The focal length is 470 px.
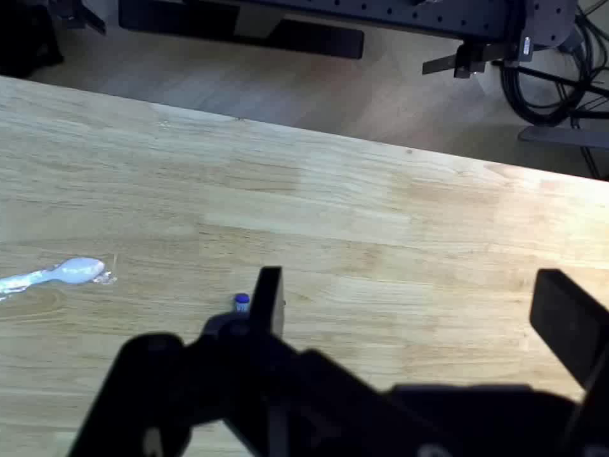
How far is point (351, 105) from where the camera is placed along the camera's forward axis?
145.8 cm

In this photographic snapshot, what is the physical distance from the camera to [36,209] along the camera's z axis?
22.00 inches

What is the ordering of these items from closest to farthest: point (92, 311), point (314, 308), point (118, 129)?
point (118, 129)
point (92, 311)
point (314, 308)

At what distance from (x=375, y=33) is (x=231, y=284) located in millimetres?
1087

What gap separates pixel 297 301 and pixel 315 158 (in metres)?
0.201

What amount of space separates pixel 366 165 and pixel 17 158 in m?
0.416

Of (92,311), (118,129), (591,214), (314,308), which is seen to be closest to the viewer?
(118,129)

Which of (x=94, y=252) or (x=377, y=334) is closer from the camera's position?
(x=94, y=252)

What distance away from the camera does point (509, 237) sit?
2.256ft

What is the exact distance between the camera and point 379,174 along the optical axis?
24.64 inches

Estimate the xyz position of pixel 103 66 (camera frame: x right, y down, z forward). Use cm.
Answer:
(-55.0, -44.4, 130.1)

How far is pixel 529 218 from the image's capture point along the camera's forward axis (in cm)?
68.5

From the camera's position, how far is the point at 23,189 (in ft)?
1.808

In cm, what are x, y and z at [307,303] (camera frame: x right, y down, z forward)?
(0.5, 10.5, 65.5)

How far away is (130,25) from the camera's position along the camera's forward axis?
47.55 inches

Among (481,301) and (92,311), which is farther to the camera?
(481,301)

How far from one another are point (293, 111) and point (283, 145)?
0.874 metres

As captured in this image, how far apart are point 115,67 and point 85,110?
34.17 inches

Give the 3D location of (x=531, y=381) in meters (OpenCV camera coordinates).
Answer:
(0.382, 0.258, 0.766)

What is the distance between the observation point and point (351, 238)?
0.643 metres

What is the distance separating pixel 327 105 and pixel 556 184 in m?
0.883

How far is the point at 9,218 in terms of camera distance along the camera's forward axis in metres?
0.556

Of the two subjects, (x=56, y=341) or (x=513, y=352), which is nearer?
(x=56, y=341)
